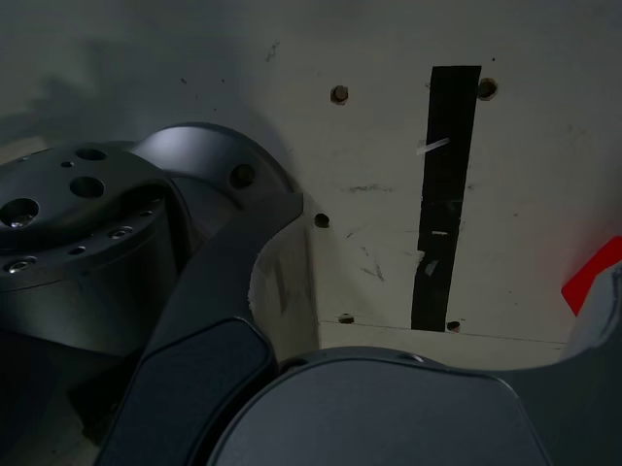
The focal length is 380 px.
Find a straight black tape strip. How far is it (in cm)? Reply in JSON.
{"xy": [454, 83], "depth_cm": 16.6}
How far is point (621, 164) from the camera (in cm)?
17.0
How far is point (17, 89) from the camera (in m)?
0.21
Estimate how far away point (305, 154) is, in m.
0.20
